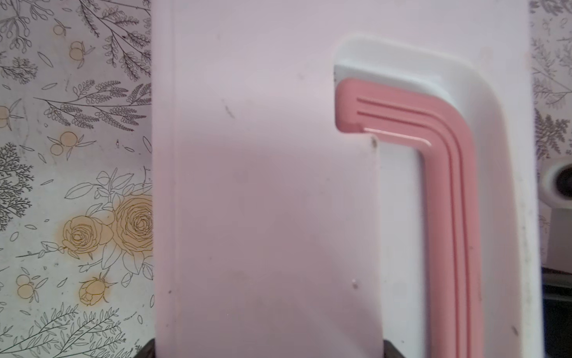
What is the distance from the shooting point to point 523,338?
98 mm

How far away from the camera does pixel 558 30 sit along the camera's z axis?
0.288m

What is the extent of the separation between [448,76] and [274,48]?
65mm

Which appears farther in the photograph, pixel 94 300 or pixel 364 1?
pixel 94 300

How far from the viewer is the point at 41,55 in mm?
192

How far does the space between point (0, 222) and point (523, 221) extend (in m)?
0.300

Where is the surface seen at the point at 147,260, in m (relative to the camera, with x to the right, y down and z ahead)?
(-0.107, 0.058, 0.189)

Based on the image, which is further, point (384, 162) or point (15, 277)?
point (15, 277)

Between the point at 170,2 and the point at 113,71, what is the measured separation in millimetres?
159

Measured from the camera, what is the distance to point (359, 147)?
8.9cm

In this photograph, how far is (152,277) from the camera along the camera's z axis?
0.189 meters

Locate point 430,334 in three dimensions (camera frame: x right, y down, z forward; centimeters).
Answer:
(5.9, 6.0, 10.5)

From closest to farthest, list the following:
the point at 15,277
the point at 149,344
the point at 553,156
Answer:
the point at 149,344
the point at 15,277
the point at 553,156

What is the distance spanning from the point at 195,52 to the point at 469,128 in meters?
0.103

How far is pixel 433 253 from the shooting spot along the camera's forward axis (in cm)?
10.4

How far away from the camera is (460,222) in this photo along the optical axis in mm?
101

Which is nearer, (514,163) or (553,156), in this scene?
(514,163)

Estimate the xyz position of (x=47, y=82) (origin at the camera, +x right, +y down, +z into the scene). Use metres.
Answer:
(-0.178, -0.067, 0.190)

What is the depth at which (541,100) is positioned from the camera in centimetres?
27.6

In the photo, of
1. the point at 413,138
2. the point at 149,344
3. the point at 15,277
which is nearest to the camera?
the point at 149,344

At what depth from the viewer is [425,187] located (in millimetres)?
107

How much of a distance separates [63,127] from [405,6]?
0.227m

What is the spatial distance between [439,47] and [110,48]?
0.725 feet
